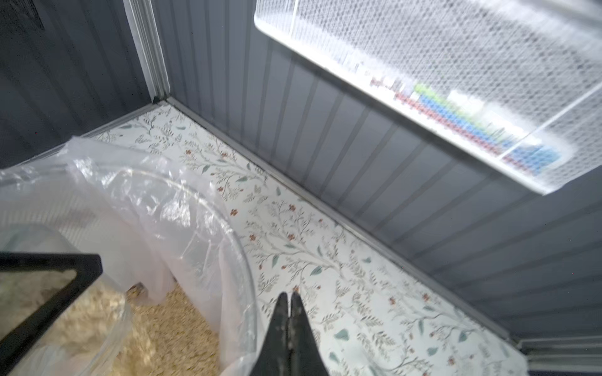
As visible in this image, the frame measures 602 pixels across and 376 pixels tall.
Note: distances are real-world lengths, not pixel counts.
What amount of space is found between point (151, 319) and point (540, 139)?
0.535 metres

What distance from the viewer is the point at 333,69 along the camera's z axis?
24.5 cm

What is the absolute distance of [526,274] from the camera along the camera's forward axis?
39.2cm

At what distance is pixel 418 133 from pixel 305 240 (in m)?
0.313

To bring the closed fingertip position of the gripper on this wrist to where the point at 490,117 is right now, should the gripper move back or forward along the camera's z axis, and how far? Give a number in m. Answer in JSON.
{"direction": "forward", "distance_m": 0.132}

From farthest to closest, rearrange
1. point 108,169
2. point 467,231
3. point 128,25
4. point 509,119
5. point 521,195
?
point 128,25 → point 467,231 → point 521,195 → point 509,119 → point 108,169

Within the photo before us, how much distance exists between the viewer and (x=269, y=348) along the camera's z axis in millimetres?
65

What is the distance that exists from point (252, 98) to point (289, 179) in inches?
8.62

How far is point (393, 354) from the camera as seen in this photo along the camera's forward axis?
41.3 centimetres

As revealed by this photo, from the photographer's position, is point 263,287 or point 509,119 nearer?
point 509,119

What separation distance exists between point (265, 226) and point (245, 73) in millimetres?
330

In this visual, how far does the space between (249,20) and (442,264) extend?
2.095 feet

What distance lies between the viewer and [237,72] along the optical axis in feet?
1.601

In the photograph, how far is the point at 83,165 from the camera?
19.0cm

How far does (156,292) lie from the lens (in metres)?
0.339

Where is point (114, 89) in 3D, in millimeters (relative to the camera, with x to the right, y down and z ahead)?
(-489, -245, 582)

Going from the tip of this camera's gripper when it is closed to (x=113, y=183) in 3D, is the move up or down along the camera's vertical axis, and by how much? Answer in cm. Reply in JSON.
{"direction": "up", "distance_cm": 5.2}

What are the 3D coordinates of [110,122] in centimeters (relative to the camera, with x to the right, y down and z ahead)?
(-48.8, -15.6, 56.9)

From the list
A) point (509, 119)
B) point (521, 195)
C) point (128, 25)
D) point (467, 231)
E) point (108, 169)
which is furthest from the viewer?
point (128, 25)

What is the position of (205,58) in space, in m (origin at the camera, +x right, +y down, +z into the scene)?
(-0.211, -0.289, 0.517)

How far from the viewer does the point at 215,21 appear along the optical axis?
44.1cm

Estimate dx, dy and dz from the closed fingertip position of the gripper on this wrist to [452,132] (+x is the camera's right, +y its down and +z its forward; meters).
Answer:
(0.174, -0.103, 0.133)

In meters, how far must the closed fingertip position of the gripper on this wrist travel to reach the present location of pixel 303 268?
0.395

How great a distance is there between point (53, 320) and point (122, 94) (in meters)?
0.680

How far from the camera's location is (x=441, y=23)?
0.747ft

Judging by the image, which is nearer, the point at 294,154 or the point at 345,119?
the point at 345,119
